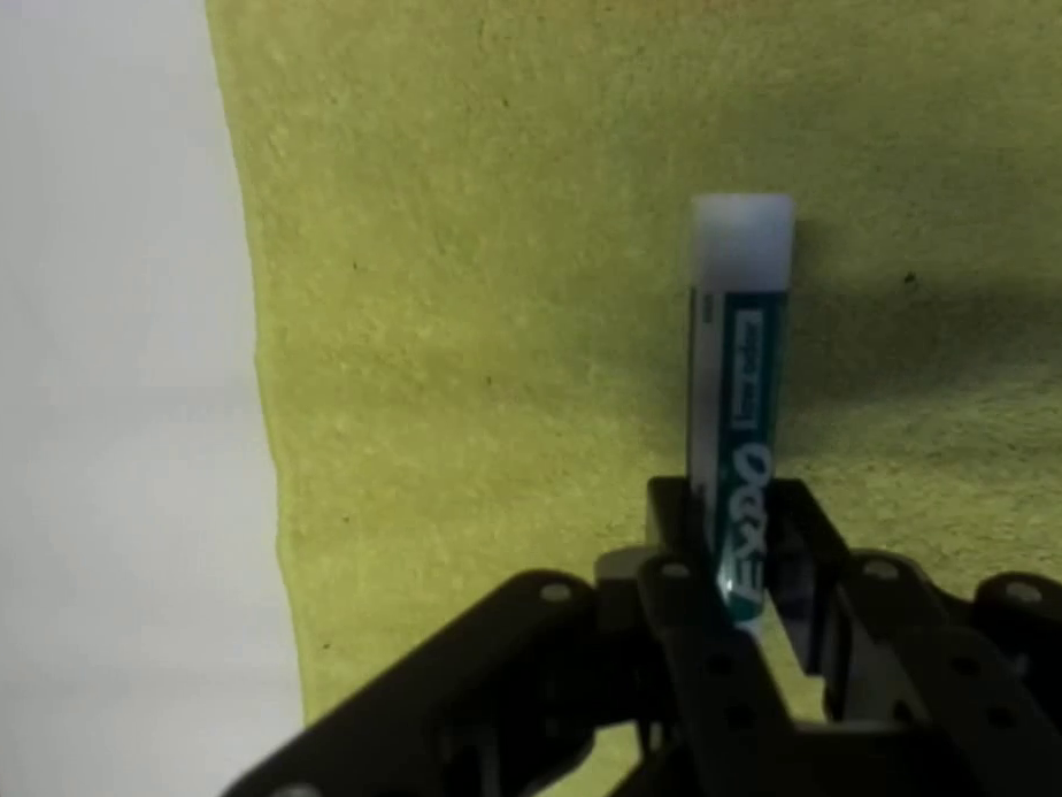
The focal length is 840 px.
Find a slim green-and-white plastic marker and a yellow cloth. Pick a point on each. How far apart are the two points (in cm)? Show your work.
Slim green-and-white plastic marker: pixel (744, 222), depth ≈ 14.9 cm
Yellow cloth: pixel (1036, 156), depth ≈ 17.3 cm
Gap across the image ≈ 6.8 cm
Depth gap = 17.3 − 14.9 = 2.4 cm
Distance = √(gap across the image² + depth gap²) = √(6.8² + 2.4²) = 7.2 cm
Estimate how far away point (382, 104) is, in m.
0.189
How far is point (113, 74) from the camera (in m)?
0.197
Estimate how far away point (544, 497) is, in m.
0.212
